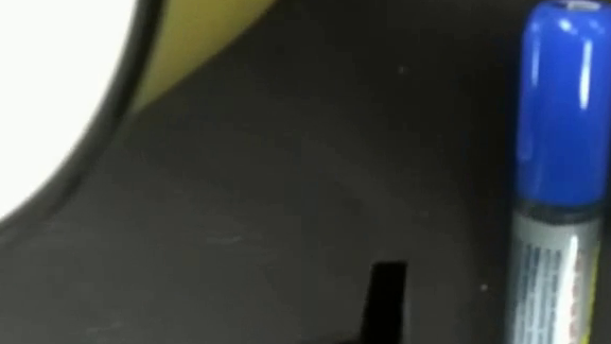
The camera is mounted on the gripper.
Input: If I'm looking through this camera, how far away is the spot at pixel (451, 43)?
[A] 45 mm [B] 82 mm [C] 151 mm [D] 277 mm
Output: [C]
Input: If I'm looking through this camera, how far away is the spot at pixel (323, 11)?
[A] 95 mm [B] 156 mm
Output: [B]
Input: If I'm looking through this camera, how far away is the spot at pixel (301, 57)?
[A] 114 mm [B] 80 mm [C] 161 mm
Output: [C]
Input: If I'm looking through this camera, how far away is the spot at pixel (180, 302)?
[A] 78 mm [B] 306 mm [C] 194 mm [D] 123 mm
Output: [C]
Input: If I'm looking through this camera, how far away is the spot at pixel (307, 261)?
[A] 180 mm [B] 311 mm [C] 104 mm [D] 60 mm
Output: [A]
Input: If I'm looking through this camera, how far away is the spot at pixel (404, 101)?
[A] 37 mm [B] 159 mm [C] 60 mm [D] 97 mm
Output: [B]
